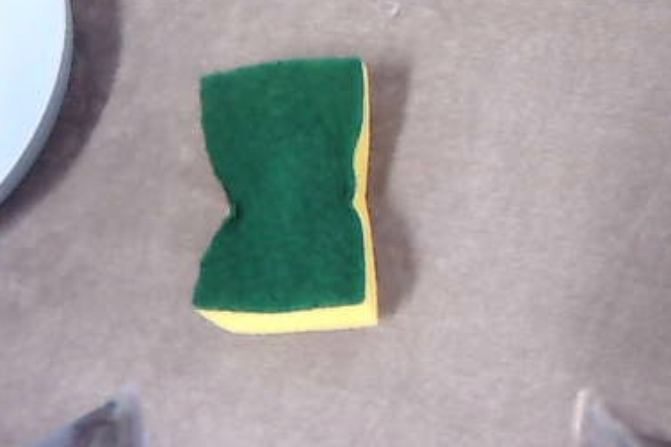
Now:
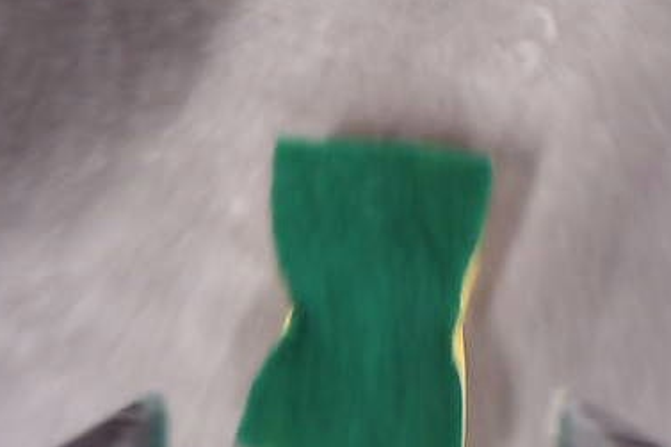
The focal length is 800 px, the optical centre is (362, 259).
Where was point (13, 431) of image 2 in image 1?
[23, 358]
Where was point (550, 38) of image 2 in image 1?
out of view
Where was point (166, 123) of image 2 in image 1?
[126, 102]
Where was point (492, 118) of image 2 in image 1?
[370, 49]
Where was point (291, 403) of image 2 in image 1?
[230, 257]
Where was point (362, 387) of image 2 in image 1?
[284, 238]
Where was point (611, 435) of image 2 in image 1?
on the gripper
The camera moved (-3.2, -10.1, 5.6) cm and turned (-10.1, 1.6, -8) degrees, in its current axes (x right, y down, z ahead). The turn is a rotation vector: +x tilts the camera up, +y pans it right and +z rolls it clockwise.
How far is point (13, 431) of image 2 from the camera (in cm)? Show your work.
Match in image 1: (23, 358)
Lens distortion: small
With the camera's turn undone = (23, 358) rotated by (10.1, -1.6, 8) degrees = (-4, 167)
Parallax in y = 167 - 431 = -264 px
Pixels from centre = 167 - 259 = -92 px
Depth = (focal length · move down - pixels from centre · move ahead) / parallax = (800 · (-10.1) - (-92) · 5.6) / (-264) = (-8080 - (-515.2)) / (-264) = -7564.8 / (-264) = 28.7 cm
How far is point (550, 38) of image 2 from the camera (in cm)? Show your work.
Match in image 1: out of view, so can't triangulate
Depth by eye ≈ 26.3 cm
